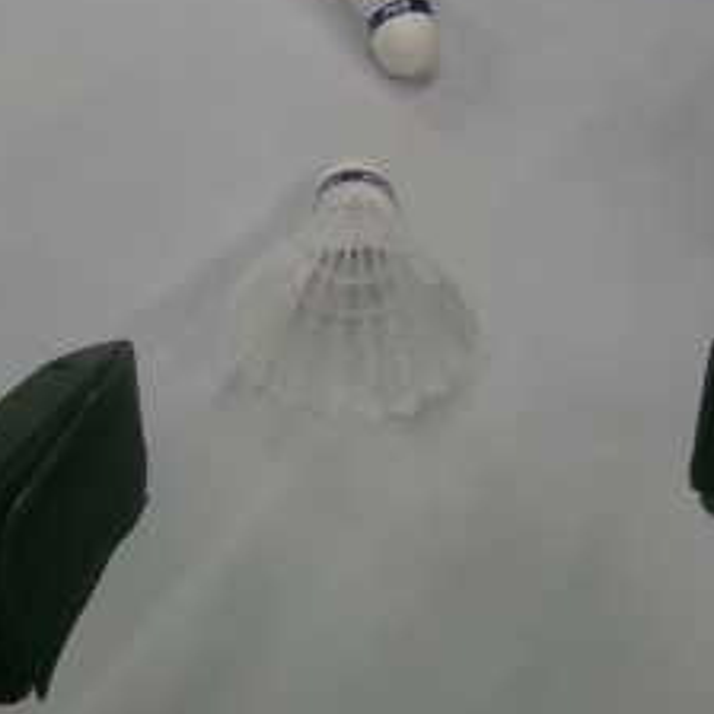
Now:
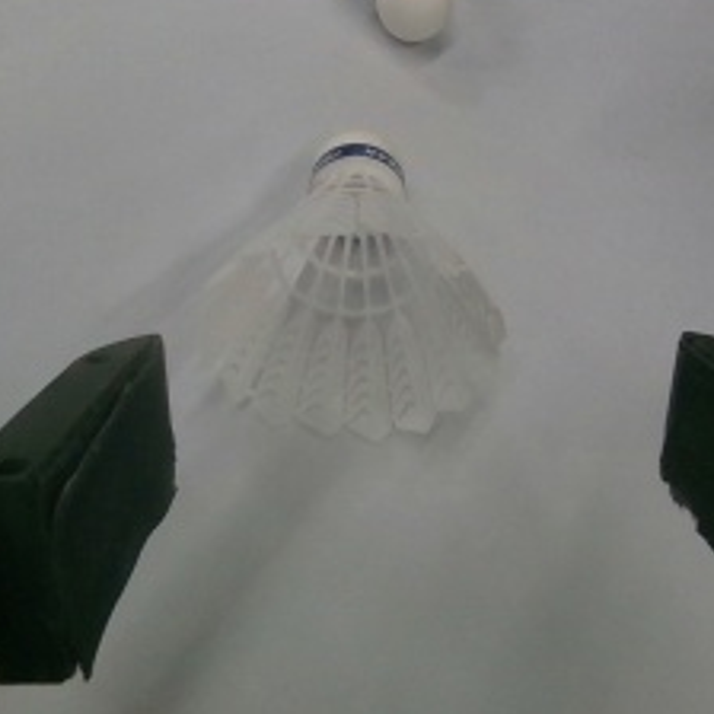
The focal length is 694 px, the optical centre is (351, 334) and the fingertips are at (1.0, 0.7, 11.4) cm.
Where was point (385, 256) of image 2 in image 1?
[379, 267]
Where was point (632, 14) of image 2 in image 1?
[601, 49]
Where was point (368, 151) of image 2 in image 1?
[365, 176]
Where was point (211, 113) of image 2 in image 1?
[227, 140]
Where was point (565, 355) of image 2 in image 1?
[534, 350]
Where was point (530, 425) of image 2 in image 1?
[503, 410]
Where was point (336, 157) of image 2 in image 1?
[337, 182]
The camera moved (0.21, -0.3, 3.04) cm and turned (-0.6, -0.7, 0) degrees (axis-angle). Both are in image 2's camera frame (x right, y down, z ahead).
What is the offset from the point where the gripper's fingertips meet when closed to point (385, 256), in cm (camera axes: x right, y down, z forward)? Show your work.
In image 1: (379, 267)
Lens distortion: small
Without the rotation = (379, 267) rotated by (0.6, 0.7, 0) degrees = (388, 260)
Parallax in y = 260 - 256 = 4 px, too small to triangulate
Depth by eye ~ 19.5 cm
Right of the camera = (x - centre x) * depth / focal length = (385 - 351) * 19.5 / 694 = 1.0 cm
Down from the camera = (y - centre y) * depth / focal length = (256 - 334) * 19.5 / 694 = -2.2 cm
From the fingertips = (right, down, depth) - fingertips = (1.0, -2.2, 19.5) - (1.0, 0.7, 11.4) = (0.0, -2.9, 8.1) cm
Between the fingers? no
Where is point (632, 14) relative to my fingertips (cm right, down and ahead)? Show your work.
In image 1: (601, 49)
Lens distortion: small
Without the rotation = (601, 49) rotated by (0.6, 0.7, 0) degrees = (612, 39)
Parallax in y = 39 - 14 = 25 px
Pixels from centre = 39 - 334 = -295 px
Depth = (focal length * move down - pixels from centre * move ahead) / parallax = (694 * (-0.3) - (-295) * 3.04) / 25 = (-208.2 - (-896.8)) / 25 = 688.6 / 25 = 27.5 cm
Right of the camera ~ 11.3 cm
Down from the camera ~ -12.9 cm
From the fingertips = (right, down, depth) - fingertips = (11.3, -12.9, 27.5) - (1.0, 0.7, 11.4) = (10.3, -13.6, 16.1) cm
Between the fingers? no
